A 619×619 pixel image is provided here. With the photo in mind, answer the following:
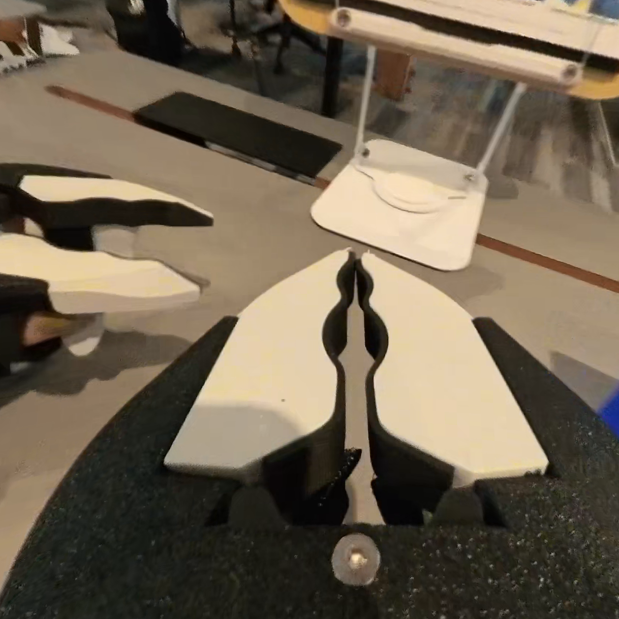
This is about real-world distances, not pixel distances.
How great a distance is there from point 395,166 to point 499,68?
0.606 ft

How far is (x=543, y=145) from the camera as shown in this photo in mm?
2141

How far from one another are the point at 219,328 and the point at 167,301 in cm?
10.1

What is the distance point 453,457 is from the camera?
63 mm

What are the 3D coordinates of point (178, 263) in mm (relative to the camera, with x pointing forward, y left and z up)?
(347, 108, 41)

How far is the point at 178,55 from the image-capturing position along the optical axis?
2.40 m

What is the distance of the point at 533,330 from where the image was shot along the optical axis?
1.065ft

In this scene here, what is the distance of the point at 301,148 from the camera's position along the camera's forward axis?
0.49 m

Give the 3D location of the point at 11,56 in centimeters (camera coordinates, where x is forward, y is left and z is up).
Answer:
(54.3, 38.0, 33.0)

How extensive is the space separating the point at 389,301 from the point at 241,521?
5.9 centimetres

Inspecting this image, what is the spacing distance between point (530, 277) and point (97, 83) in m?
0.61

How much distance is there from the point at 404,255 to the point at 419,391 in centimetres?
31.3

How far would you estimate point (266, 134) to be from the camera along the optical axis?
0.51 metres

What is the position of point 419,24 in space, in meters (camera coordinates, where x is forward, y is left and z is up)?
(0.309, -0.092, 0.240)

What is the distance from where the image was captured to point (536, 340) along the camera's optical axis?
317 millimetres

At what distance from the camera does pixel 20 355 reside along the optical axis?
19.6cm

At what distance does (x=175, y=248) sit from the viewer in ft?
1.18
